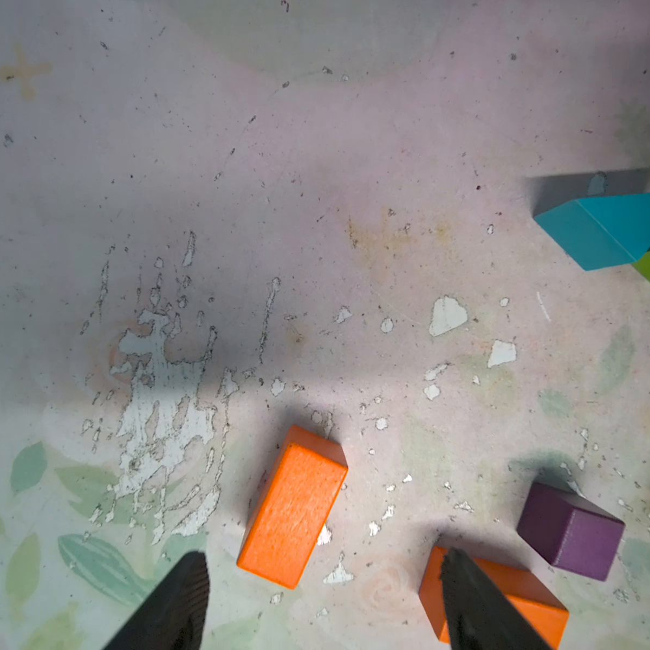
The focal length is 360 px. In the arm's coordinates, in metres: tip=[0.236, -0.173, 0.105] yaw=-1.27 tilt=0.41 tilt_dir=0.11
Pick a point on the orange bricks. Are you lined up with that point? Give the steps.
Orange bricks: at (293, 507)
Where the gripper would land: (314, 452)
Offset right in the picture ≈ -0.009 m
Offset up in the picture ≈ -0.023 m
Picture right, in the arm's axes = (cos(yaw), sin(yaw)) = (cos(-1.27), sin(-1.27)) = (0.296, -0.955)
Picture up, in the arm's axes = (-sin(yaw), cos(yaw)) = (0.955, 0.296)
Move = offset right × picture right + offset up × picture up = -0.009 × (0.296, -0.955) + (-0.023) × (0.955, 0.296) = (-0.025, 0.002) m
Goal = tip + move = (0.236, -0.173) + (-0.025, 0.002) = (0.211, -0.171) m
Length of the move = √((-0.025)² + 0.002²) = 0.025 m
Lined up (within 0.02 m)? 0.025 ≥ 0.02, so no
